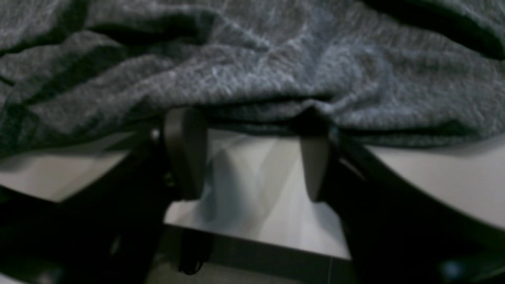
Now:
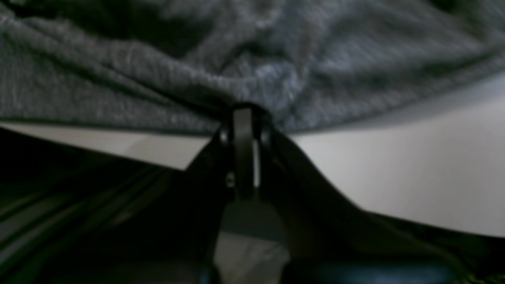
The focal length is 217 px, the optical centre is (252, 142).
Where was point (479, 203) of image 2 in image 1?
out of view
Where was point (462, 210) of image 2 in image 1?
out of view
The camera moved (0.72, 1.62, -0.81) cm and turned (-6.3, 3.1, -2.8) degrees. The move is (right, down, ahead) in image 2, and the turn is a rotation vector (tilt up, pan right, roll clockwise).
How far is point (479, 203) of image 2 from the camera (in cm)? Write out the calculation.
Match in image 1: out of view, so can't triangulate
Depth: about 14.8 cm
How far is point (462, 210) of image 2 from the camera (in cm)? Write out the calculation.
Match in image 1: out of view, so can't triangulate
Depth: about 14.7 cm
